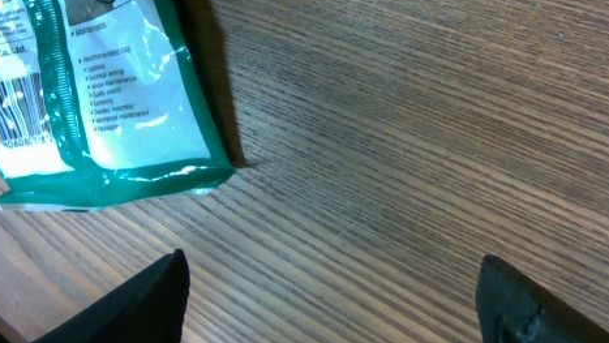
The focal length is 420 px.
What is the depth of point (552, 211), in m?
0.116
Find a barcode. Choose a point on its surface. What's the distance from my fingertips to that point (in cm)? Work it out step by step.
Where the fingertips would meet: at (331, 275), depth ≈ 9.5 cm
Barcode: at (16, 94), depth ≈ 18.8 cm
Forward = object depth − fingertip depth = 18.8 − 9.5 = 9.3 cm
Right of the fingertips ≈ -14.2 cm
Down from the fingertips ≈ -4.6 cm
Distance = √(forward² + right² + down²) = √(9.3² + (-14.2)² + (-4.6)²) = 17.6 cm
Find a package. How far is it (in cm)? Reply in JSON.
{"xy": [99, 133], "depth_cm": 17.4}
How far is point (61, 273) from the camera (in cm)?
24.8
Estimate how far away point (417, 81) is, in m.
0.123
